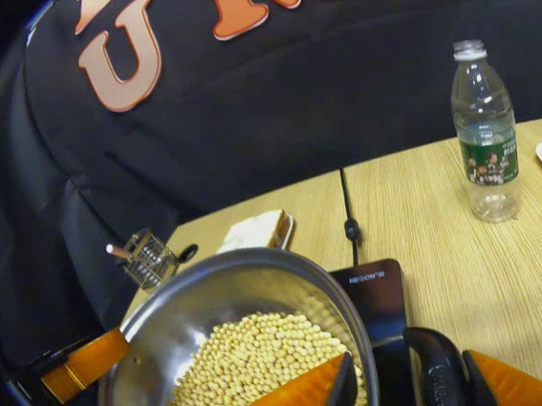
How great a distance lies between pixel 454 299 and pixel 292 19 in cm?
55.1

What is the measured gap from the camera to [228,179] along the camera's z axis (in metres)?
0.702

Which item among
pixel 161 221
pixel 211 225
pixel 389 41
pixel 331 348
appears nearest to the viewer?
pixel 331 348

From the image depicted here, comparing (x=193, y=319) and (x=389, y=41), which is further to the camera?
(x=389, y=41)

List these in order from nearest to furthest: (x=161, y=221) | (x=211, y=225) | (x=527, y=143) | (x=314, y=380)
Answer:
(x=314, y=380), (x=527, y=143), (x=211, y=225), (x=161, y=221)

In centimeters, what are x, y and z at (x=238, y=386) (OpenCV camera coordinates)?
(-4.0, 14.8, 19.3)

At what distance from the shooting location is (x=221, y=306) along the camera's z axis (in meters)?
0.254

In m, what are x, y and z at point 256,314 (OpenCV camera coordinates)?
(-0.018, 0.103, 0.242)

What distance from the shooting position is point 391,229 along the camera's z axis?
13.43 inches

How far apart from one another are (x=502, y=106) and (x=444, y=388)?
24.8 centimetres

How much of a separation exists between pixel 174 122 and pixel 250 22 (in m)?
0.288

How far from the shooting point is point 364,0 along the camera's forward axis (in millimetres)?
410

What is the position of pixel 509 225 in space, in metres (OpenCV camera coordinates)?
(0.242, 0.025, 0.244)

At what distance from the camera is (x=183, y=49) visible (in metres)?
0.551

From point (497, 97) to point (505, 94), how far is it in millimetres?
14

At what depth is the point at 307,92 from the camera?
537 mm

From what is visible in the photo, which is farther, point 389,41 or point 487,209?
point 389,41

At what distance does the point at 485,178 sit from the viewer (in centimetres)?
23.8

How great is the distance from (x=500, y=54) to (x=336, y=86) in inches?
12.64

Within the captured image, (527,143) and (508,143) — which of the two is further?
(527,143)

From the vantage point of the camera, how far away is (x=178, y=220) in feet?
2.756

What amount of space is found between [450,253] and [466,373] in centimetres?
19.9

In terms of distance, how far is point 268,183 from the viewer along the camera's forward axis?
68.3 centimetres
